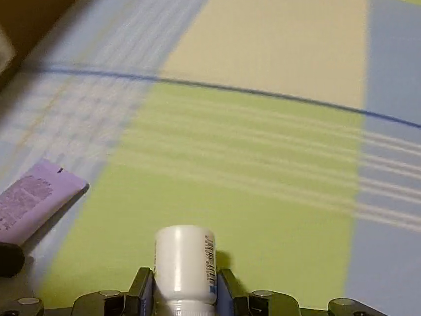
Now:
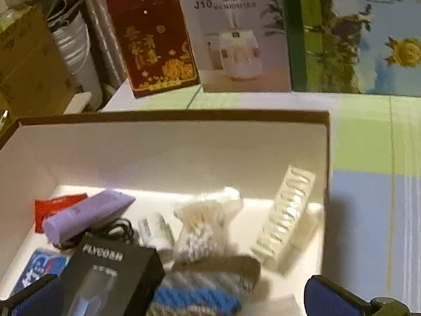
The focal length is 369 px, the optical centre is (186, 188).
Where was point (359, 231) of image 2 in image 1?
[99, 9]
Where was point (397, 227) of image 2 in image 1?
[137, 4]
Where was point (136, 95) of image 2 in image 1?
out of view
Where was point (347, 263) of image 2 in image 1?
[72, 30]
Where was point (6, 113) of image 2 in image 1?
out of view
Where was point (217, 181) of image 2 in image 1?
out of view
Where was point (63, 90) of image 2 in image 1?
out of view
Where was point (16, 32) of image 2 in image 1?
out of view
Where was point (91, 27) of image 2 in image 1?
out of view
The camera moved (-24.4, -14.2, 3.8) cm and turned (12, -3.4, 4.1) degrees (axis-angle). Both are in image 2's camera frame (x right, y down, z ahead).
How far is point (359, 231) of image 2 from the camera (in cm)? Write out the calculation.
Match in image 1: (99, 9)
Lens distortion: too large to triangulate
Depth ≈ 32.7 cm
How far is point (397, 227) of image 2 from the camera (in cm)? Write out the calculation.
Match in image 1: (137, 4)
Lens distortion: too large to triangulate
Depth ≈ 31.8 cm
